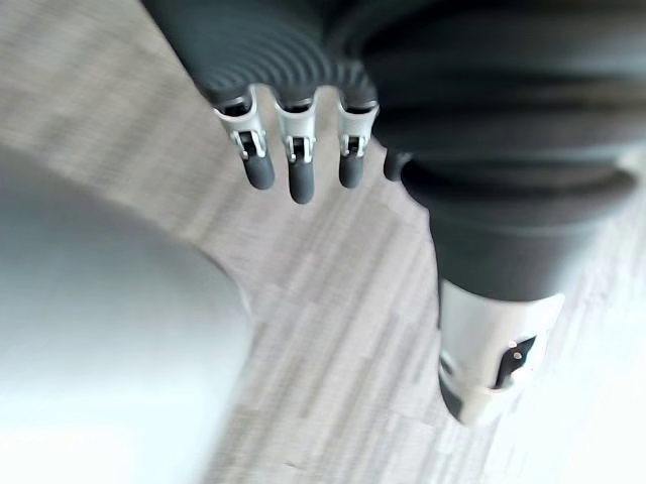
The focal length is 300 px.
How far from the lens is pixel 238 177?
57.2 centimetres

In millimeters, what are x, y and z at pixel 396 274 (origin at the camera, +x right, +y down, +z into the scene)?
(164, 68, 783)

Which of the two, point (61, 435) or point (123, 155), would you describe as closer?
point (61, 435)

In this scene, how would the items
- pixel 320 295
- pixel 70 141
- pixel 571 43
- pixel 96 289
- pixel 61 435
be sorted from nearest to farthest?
pixel 571 43 → pixel 61 435 → pixel 96 289 → pixel 70 141 → pixel 320 295

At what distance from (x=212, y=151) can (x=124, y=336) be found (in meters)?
0.462

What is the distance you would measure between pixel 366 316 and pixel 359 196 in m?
0.290

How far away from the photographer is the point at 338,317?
0.706 metres

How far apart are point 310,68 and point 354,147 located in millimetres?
105

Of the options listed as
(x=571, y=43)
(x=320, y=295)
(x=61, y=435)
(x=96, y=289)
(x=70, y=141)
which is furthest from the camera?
(x=320, y=295)

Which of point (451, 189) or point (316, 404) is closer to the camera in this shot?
point (451, 189)

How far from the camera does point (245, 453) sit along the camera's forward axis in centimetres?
61.0

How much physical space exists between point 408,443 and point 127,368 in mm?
890

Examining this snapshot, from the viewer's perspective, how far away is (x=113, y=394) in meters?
0.142

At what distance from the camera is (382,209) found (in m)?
0.749

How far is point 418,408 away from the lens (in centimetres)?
84.7

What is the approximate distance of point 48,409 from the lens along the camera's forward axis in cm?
12.0

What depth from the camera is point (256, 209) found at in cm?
59.3

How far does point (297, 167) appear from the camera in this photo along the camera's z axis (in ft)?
0.633

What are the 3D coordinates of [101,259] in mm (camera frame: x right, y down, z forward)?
(-119, 6, 159)

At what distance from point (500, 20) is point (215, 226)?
56.1cm

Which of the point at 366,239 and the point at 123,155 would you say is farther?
the point at 366,239

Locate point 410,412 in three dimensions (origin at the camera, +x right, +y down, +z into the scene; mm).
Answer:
(213, 450, 835)

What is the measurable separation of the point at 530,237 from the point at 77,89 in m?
0.618
